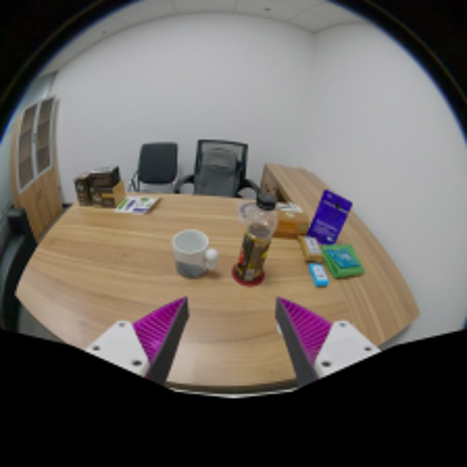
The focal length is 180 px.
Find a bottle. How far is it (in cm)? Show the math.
Position in the image: (261, 219)
Edges: (245, 235), (270, 241)
Size in the image = √((270 - 245)² + (241 - 235)²) = 26 px
Real size ≈ 5.5 cm
Distance from the camera = focal length × real size / size in the image = 180 × 5.5 / 26 = 38.1 cm
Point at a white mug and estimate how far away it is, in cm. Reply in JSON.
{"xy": [192, 257], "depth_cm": 40.8}
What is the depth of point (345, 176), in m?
1.096
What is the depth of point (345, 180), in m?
1.099
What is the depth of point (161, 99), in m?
1.322
